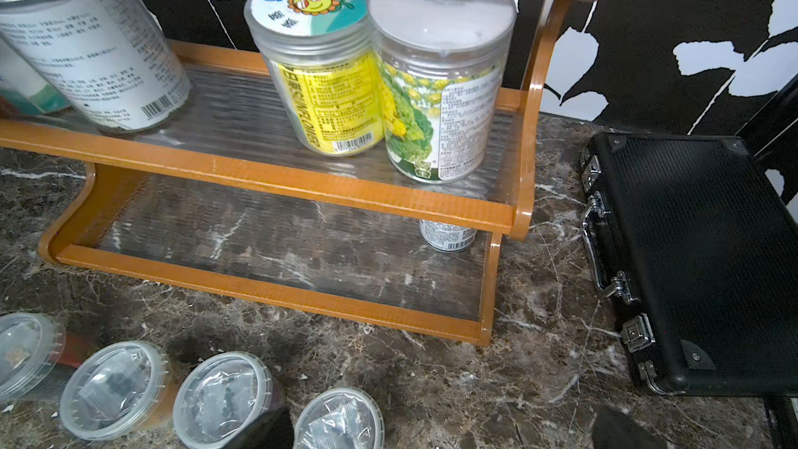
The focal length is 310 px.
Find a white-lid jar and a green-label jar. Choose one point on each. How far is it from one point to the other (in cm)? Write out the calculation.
White-lid jar: pixel (304, 12), depth ≈ 19.1 cm
Green-label jar: pixel (441, 10), depth ≈ 17.3 cm
Difference across the image ≈ 8.4 cm
Depth difference = 19.1 − 17.3 = 1.8 cm
Straight-line distance = √(difference across the image² + depth difference²) = √(8.4² + 1.8²) = 8.6 cm
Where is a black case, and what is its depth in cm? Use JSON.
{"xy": [733, 320], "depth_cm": 29.8}
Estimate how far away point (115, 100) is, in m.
0.23
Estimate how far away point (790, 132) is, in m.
0.44
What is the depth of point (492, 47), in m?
0.17
